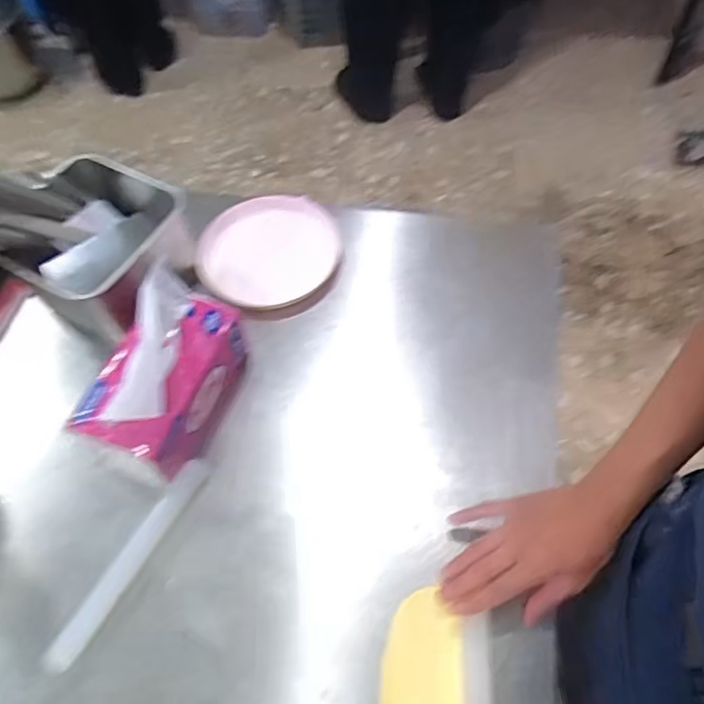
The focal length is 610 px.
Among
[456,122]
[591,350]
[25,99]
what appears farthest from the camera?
[25,99]

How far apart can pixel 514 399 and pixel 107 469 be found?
0.448 meters

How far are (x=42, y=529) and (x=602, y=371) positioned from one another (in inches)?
51.48

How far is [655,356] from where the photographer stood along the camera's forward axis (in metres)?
1.527

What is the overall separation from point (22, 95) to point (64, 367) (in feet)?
6.601

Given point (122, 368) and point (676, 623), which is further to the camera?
point (122, 368)

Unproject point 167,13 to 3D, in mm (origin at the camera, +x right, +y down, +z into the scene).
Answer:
(-660, -1215, 2195)

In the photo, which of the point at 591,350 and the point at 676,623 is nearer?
the point at 676,623

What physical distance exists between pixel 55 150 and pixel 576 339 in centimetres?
173.0

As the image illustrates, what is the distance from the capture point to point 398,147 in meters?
1.925

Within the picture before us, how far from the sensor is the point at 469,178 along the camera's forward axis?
6.249ft

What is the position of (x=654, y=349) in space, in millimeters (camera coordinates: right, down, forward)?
(759, -5, 1536)

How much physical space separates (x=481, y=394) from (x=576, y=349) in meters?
0.970

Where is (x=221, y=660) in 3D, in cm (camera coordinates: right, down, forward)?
(-11.9, 28.2, 55.8)

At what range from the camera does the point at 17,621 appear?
0.590 meters

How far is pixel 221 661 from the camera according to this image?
558mm

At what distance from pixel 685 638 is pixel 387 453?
0.332m

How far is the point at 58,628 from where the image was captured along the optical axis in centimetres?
58.1

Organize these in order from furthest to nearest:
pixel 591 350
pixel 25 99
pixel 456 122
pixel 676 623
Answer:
pixel 25 99, pixel 456 122, pixel 591 350, pixel 676 623

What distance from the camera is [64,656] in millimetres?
564

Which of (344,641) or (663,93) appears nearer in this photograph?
(344,641)

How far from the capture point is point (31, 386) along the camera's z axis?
2.423 feet

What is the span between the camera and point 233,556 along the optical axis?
1.980 ft
